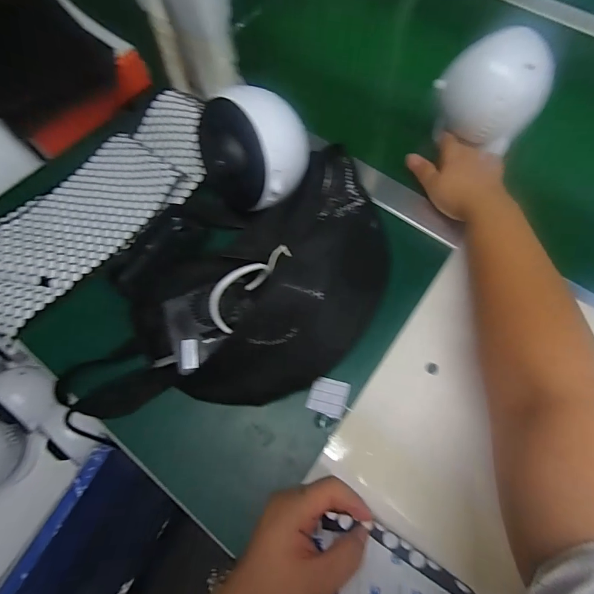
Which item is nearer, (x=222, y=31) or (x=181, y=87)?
(x=222, y=31)

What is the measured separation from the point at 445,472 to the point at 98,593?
0.609 m

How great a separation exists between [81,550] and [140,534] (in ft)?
0.337

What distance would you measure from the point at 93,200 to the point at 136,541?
56.5 centimetres

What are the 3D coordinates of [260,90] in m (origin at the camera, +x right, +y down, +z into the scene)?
(-0.030, -0.179, 0.336)

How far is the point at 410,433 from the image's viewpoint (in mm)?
319

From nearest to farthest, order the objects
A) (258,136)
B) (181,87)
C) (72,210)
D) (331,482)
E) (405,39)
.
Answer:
(331,482), (258,136), (72,210), (181,87), (405,39)

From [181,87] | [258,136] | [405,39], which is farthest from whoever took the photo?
[405,39]

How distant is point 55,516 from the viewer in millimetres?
467

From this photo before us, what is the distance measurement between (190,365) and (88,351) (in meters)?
0.103

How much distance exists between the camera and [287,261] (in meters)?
0.342

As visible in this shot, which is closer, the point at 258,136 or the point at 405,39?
the point at 258,136

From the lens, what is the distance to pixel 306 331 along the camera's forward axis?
338 millimetres

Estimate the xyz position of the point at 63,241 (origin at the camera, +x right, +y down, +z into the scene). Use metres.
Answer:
(-0.246, -0.057, 0.418)

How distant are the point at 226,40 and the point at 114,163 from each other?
0.187m

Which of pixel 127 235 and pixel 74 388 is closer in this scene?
pixel 74 388

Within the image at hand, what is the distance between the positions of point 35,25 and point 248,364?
1.507ft

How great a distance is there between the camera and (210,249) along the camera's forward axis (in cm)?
38.0

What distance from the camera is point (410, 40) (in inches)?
28.99

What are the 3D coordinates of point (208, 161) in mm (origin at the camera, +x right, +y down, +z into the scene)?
(-86, -135, 387)

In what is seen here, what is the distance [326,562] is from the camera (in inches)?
8.91

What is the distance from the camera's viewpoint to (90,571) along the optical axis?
58.3 centimetres

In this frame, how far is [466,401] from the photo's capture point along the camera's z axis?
0.315m
